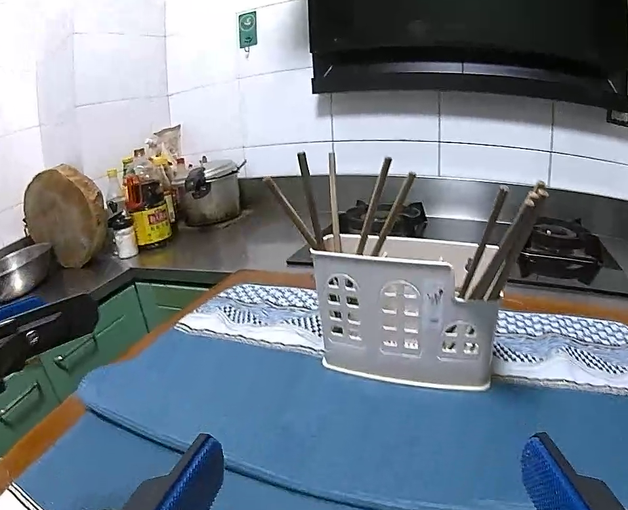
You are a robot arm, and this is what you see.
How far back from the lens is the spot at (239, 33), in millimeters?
1229 millimeters.
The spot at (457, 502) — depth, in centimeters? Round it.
25 centimeters.
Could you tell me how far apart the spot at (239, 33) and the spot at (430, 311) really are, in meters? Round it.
1.25 meters.
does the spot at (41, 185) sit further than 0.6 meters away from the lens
Yes.
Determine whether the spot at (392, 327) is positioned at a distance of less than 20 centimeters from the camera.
No.
